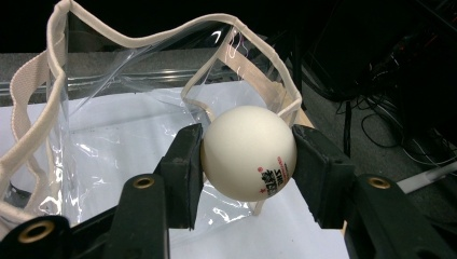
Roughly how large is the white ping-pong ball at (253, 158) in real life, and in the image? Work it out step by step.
True size: about 3.6 cm
Edge pixels: (214, 119), (282, 187)
Size in pixels = sqrt((282 - 214)^2 + (187 - 119)^2) = 96 px
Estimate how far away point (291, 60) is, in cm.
143.2
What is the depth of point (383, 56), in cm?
149.1
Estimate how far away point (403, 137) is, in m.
1.422
